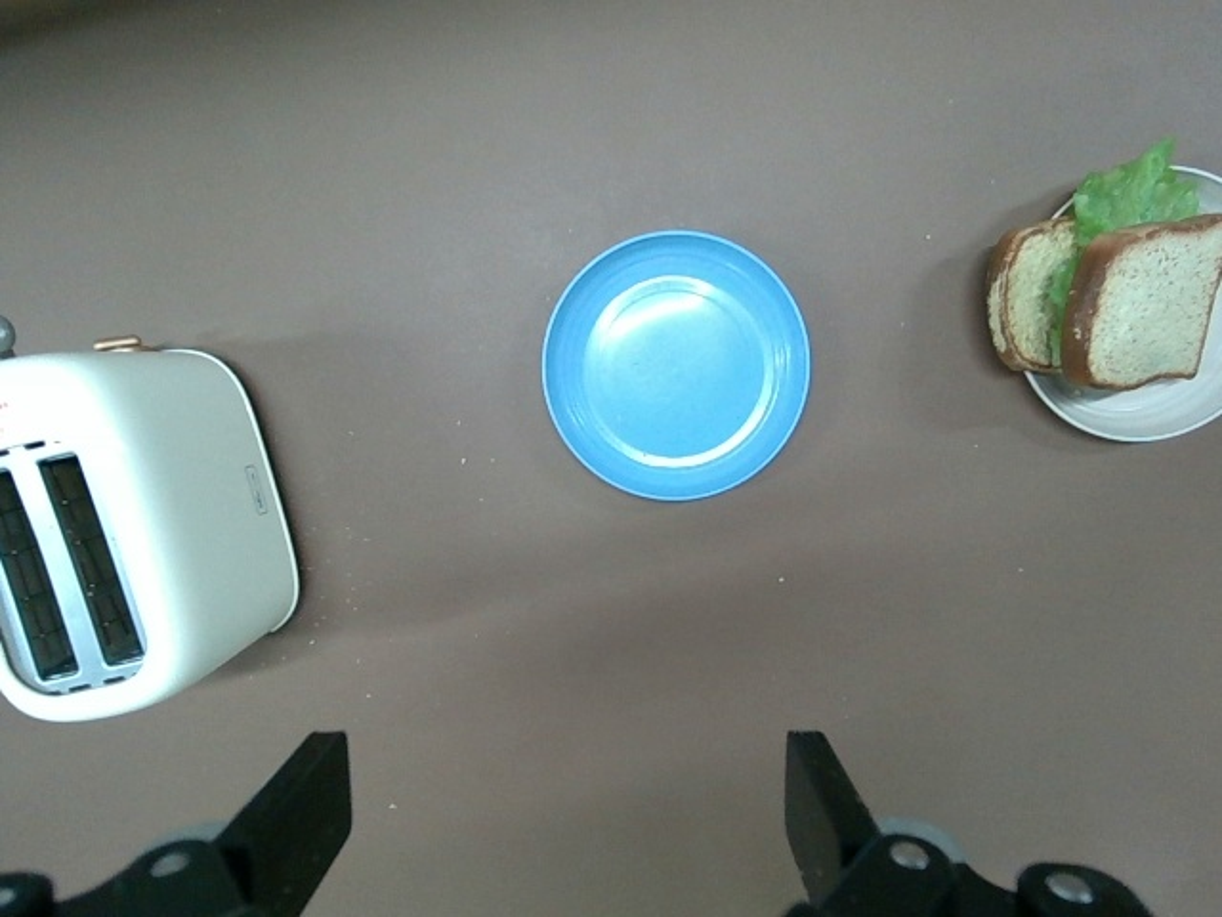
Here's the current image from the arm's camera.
Prompt: Which way, left or right, should the toaster be dragged across the image to reach the bread slice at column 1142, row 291?
Response: right

Prompt: If the toaster were picked up and set down at the blue plate at column 676, row 348, which way would it have moved across the image: left or right?
Response: right

Prompt: Is the measured width of the blue plate at column 676, row 348 above 0.4 metres? (Y/N)
Response: N

Prompt: For moving the bread slice to the toaster, state the direction in the image: up or down.
Response: down

Prompt: In screen terms, is the blue plate at column 676, row 348 up or down from the toaster?
Response: up

